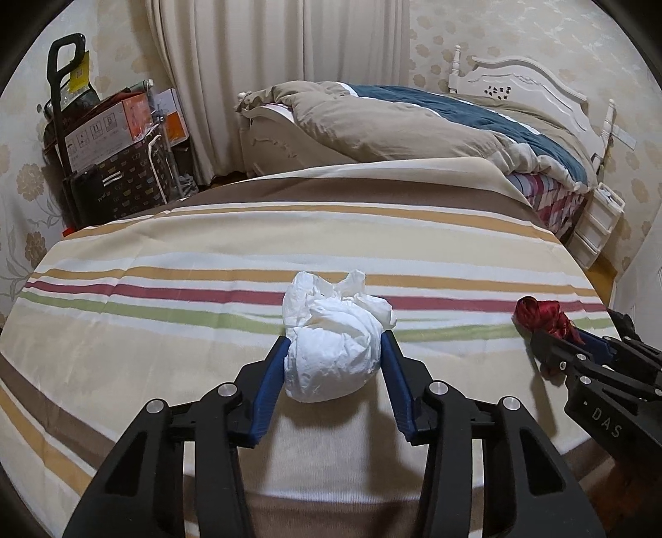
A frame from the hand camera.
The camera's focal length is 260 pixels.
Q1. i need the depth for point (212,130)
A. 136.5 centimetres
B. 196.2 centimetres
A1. A.

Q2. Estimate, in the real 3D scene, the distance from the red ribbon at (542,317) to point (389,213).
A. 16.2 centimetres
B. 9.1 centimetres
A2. A.

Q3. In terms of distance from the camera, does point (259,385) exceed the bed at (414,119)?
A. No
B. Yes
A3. A.

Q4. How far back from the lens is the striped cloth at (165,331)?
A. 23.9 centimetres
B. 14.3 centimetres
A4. B.

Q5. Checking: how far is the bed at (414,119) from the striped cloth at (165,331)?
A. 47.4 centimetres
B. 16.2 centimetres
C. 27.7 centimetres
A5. A.

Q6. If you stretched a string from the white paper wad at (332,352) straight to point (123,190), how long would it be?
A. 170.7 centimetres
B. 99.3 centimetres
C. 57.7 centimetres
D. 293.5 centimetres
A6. B.

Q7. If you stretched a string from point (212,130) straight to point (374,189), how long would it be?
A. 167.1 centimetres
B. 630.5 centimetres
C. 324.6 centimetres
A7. A.

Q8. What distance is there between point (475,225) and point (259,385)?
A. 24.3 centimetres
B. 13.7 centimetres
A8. A.

